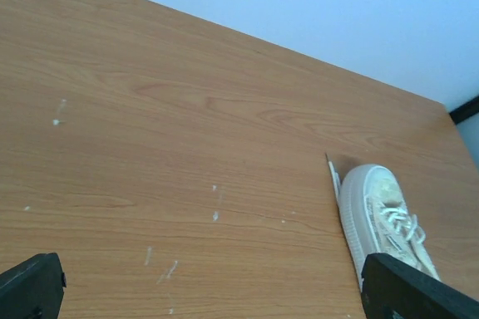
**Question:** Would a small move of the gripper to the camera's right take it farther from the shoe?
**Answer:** no

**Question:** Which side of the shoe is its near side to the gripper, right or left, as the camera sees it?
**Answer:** left

